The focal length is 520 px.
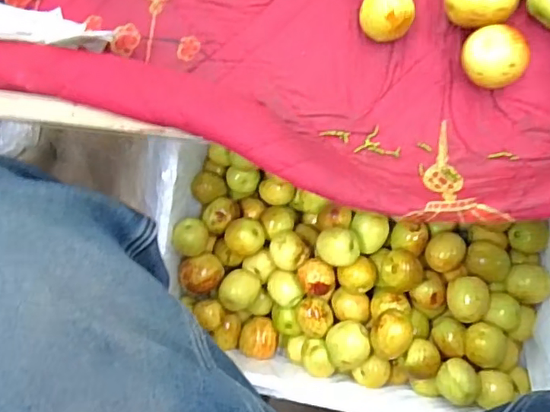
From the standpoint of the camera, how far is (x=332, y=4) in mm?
369

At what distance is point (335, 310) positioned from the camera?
510 millimetres

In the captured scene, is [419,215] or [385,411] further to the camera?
[385,411]

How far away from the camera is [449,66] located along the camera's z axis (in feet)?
1.181

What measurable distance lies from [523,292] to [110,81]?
0.404m

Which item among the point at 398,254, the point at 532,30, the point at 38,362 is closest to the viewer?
the point at 38,362

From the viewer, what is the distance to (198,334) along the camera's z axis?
423 millimetres

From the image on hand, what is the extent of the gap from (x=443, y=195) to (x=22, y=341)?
0.265 metres

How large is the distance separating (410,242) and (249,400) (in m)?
0.203

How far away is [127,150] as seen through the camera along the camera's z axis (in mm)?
779

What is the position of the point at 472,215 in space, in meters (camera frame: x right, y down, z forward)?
(0.121, 0.005, 0.325)

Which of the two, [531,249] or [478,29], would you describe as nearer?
[478,29]

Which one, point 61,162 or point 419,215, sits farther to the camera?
point 61,162

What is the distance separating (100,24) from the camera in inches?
14.96

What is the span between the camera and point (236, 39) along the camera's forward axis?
374 millimetres

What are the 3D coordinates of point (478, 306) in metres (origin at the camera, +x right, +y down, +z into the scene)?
(0.178, 0.087, 0.472)

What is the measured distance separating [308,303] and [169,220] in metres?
0.154

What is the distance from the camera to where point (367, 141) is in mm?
364

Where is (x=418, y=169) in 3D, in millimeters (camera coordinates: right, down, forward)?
(97, -25, 356)

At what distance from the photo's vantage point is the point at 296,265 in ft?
1.651

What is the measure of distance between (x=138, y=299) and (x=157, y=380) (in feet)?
0.183

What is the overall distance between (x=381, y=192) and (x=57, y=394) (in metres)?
0.229

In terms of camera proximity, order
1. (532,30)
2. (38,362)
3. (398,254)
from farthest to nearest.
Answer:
(398,254), (532,30), (38,362)
